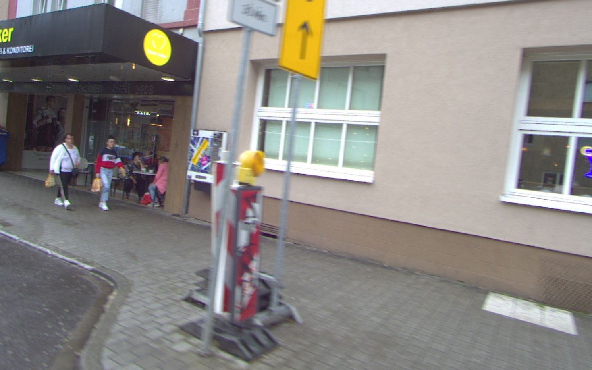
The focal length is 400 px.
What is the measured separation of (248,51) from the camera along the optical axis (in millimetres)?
2784

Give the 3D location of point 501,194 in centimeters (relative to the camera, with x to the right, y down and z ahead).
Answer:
(283, 12, 564)

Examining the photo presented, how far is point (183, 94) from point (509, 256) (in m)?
6.95

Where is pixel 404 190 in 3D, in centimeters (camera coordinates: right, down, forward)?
(168, 8, 629)

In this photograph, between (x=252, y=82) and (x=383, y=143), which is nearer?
(x=383, y=143)

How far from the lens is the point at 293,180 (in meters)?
7.28

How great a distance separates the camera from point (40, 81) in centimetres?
1130

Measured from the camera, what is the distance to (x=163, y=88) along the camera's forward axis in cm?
915

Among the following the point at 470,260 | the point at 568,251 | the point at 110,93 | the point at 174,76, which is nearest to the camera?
the point at 568,251

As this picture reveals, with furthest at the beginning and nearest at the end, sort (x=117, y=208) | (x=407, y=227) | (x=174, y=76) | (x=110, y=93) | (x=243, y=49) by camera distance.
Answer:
(x=110, y=93)
(x=117, y=208)
(x=174, y=76)
(x=407, y=227)
(x=243, y=49)

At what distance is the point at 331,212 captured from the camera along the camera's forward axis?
6.95 m

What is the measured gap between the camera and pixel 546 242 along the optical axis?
538cm

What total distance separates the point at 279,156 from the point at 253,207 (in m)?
4.77

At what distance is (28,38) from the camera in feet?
25.4

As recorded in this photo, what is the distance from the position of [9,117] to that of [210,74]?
9323mm

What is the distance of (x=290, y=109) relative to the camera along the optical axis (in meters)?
7.75

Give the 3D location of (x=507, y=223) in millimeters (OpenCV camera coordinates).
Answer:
(2885, 501, 5602)

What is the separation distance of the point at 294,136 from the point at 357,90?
1.50 metres

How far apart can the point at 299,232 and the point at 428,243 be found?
7.28 feet

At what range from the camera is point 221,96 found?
8182 millimetres

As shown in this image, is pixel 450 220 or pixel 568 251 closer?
pixel 568 251

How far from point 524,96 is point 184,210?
6701 millimetres
